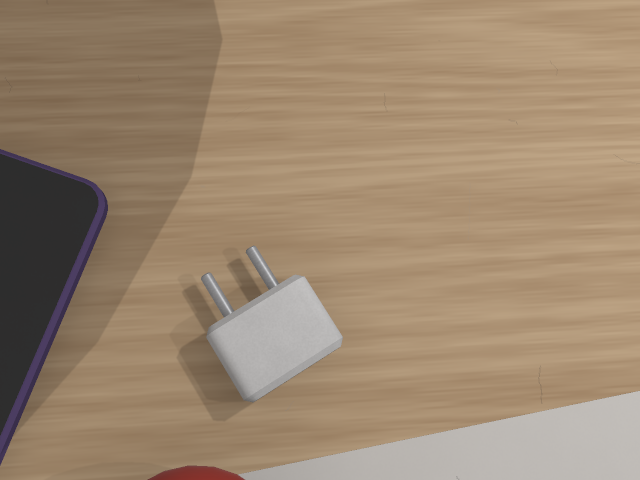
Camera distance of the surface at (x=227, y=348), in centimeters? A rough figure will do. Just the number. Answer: 25
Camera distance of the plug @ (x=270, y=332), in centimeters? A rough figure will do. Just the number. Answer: 25
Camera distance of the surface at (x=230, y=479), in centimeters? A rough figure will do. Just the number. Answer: 22
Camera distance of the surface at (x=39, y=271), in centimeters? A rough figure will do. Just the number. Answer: 26
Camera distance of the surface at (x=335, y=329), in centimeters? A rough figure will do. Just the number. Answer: 25
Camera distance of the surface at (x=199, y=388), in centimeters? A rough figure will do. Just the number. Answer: 26
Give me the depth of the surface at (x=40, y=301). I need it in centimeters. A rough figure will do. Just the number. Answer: 26
